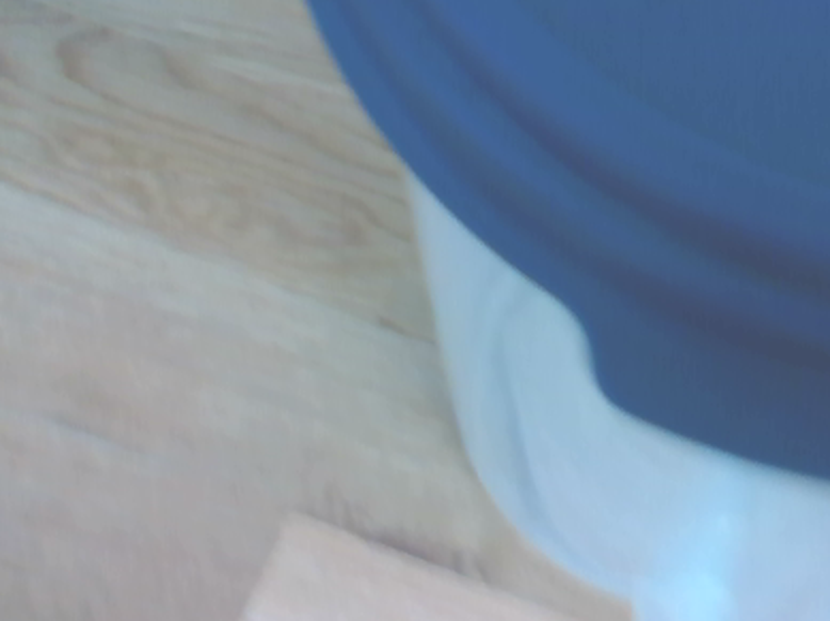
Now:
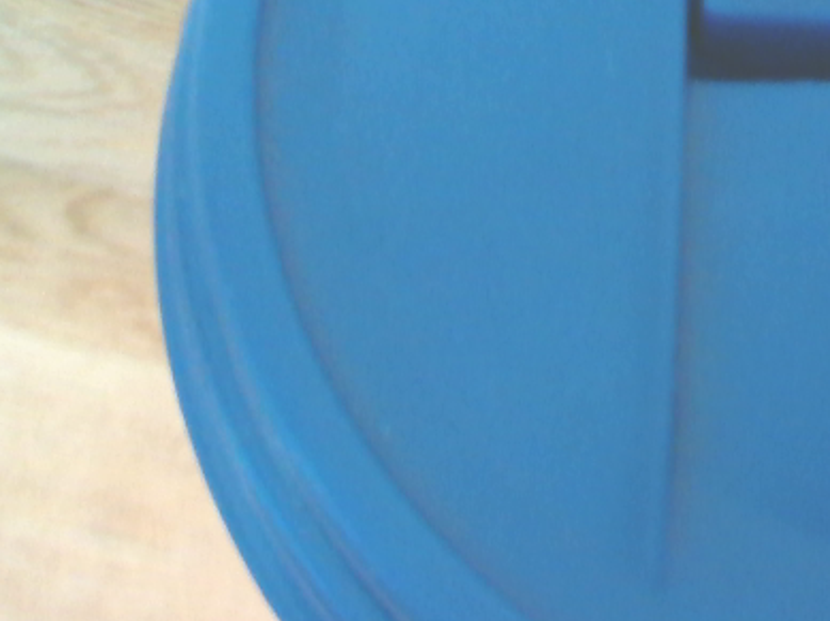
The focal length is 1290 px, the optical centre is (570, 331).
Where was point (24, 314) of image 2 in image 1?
[1, 167]
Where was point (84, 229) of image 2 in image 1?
[74, 72]
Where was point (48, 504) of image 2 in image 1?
[12, 387]
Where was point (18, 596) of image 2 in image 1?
out of view
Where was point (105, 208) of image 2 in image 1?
[100, 49]
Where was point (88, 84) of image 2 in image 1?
out of view
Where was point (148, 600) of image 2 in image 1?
[117, 506]
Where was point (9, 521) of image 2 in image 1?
out of view
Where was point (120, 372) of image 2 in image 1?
[105, 243]
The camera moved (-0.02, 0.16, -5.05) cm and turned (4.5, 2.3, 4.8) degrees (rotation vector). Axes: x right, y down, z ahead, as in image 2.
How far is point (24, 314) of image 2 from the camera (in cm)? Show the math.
Same point in image 1: (1, 167)
Lens distortion: small
Without the rotation = (1, 167) rotated by (-4.5, -2.3, -4.8) degrees = (-66, 318)
Disparity in x = -66 − 24 = -90 px
Pixels from centre = -66 − 570 = -636 px
Depth = (focal length × move right − pixels from centre × move ahead) / disparity = (1290 × (-0.02) − (-636) × (-5.05)) / (-90) = (-25.8 − 3211.8) / (-90) = -3237.6 / (-90) = 36.0 cm
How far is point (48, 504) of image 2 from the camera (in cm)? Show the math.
Same point in image 1: (12, 387)
Lens distortion: small
Without the rotation = (12, 387) rotated by (-4.5, -2.3, -4.8) degrees = (-44, 541)
Disparity in x = -44 − 48 = -92 px
Pixels from centre = -44 − 570 = -614 px
Depth = (focal length × move right − pixels from centre × move ahead) / disparity = (1290 × (-0.02) − (-614) × (-5.05)) / (-92) = (-25.8 − 3100.7) / (-92) = -3126.5 / (-92) = 34.0 cm
